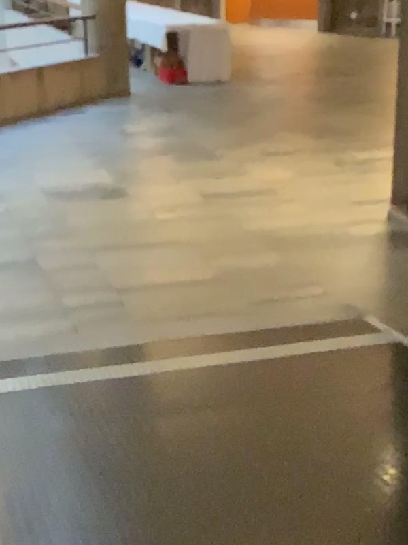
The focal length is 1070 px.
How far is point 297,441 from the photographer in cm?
367

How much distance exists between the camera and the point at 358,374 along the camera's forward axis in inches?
170

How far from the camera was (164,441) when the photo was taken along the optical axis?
12.2 feet

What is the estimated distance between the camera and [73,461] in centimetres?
356
